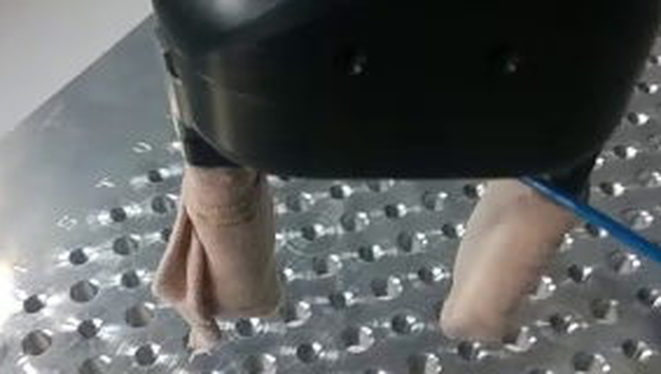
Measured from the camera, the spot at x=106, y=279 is 8.4 inches away.
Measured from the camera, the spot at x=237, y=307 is 5.6 inches away.
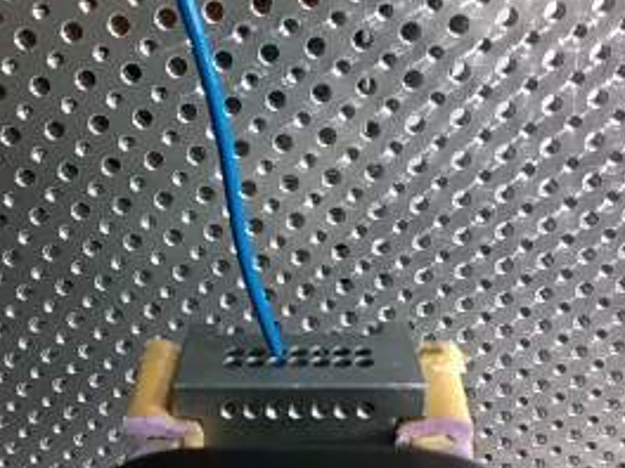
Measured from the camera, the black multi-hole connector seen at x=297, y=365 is 4.6 inches away.
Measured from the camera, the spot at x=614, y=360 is 15.3 inches away.
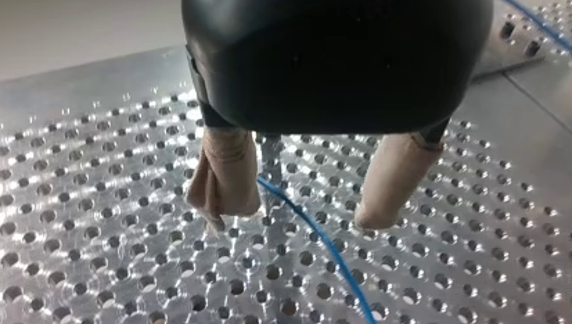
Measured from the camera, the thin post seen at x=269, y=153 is 10.7 inches away.
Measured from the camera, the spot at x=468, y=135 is 11.5 inches away.
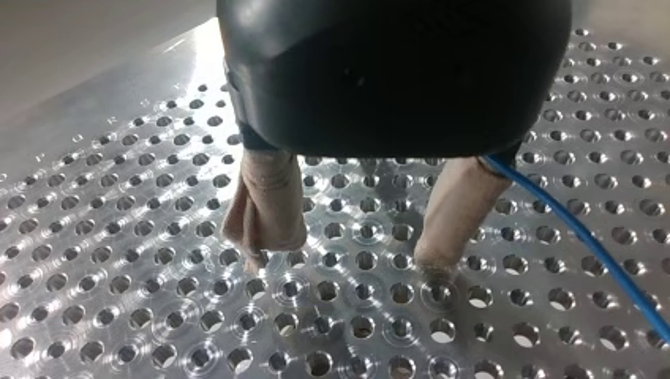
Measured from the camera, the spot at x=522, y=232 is 7.6 inches away.
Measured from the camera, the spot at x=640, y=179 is 8.1 inches away.
